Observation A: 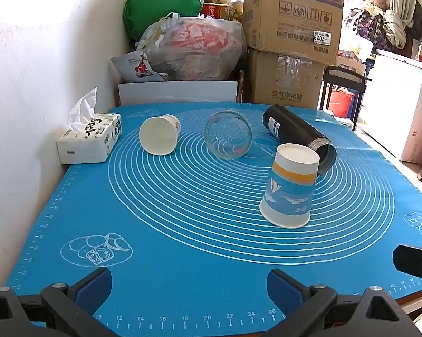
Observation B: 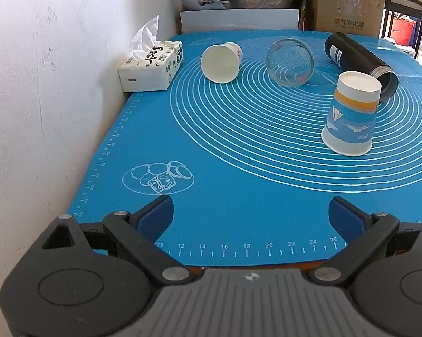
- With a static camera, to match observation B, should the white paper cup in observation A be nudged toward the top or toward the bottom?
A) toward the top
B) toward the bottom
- A
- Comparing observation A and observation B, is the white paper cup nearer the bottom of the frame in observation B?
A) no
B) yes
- A
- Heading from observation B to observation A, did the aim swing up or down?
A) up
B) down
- A
